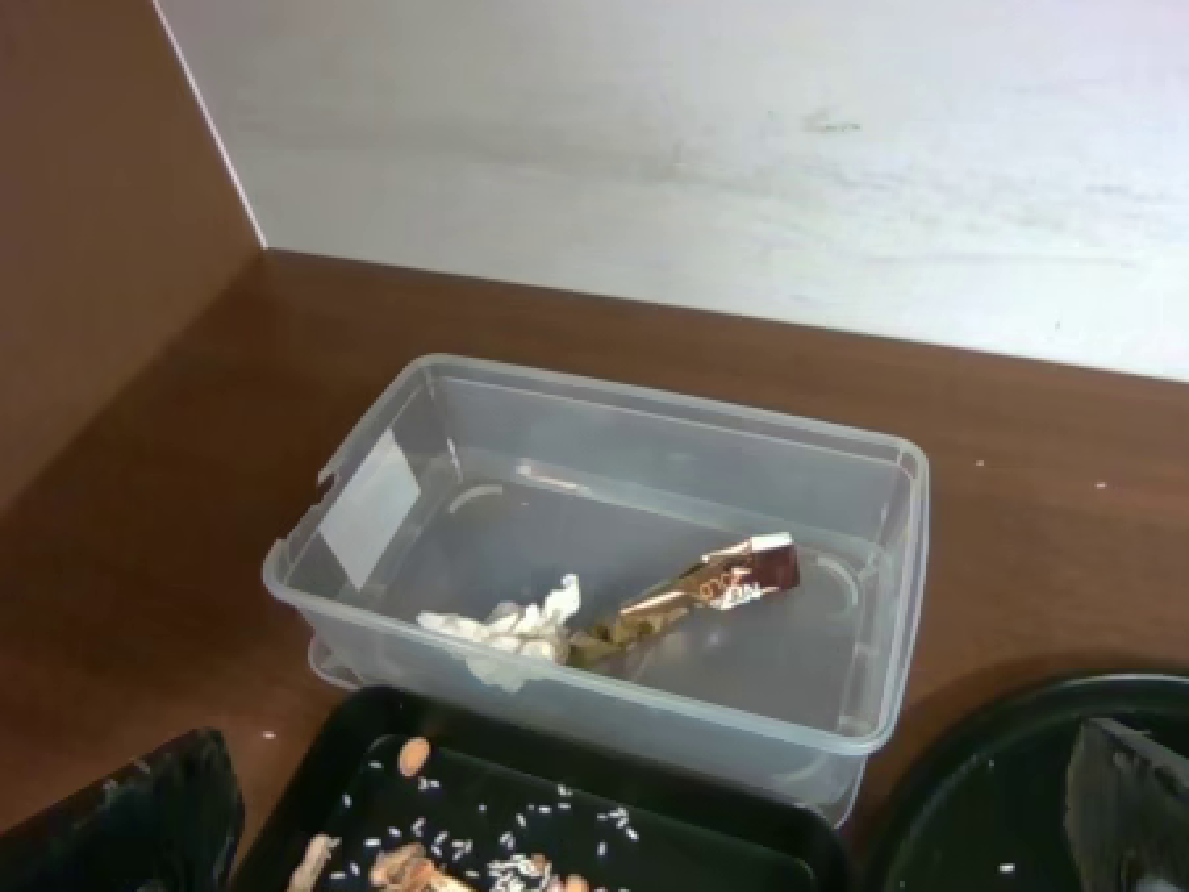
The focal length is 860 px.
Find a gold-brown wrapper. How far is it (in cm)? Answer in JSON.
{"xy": [743, 572], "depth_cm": 50.0}
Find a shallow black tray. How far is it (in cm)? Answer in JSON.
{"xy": [729, 872], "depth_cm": 41.7}
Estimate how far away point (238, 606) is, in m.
0.541
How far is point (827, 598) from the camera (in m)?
0.518
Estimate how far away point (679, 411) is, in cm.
50.5
